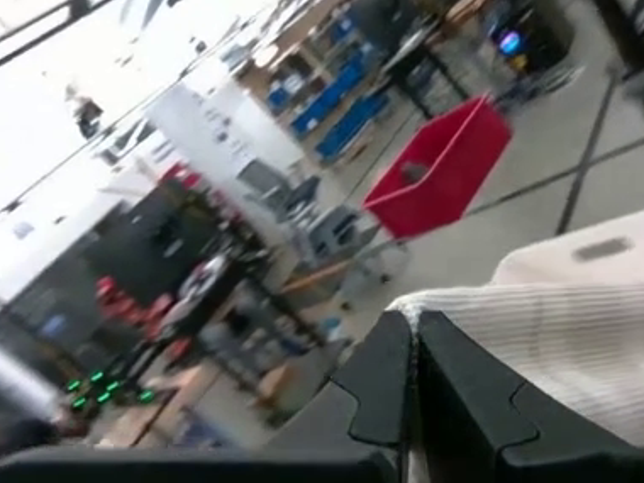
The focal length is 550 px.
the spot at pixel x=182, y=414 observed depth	244.6 cm
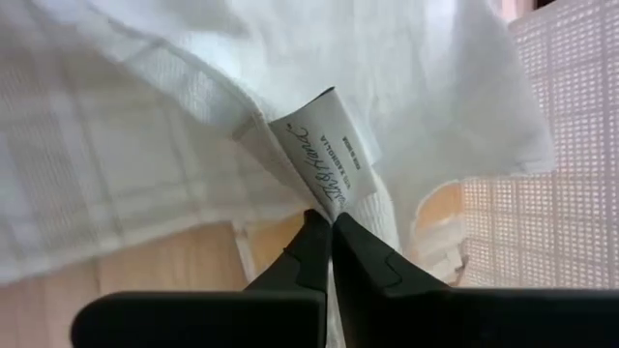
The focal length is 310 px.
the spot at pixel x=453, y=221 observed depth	25.2 cm
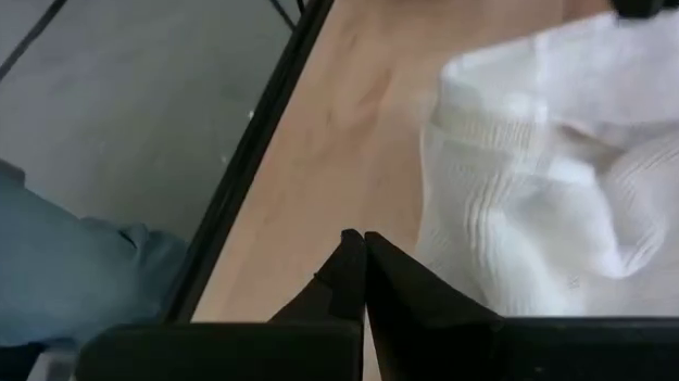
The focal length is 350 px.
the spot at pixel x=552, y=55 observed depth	18.6 cm
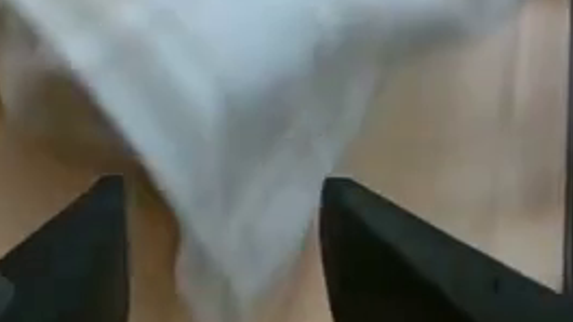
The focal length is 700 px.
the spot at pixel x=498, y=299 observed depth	7.3 cm
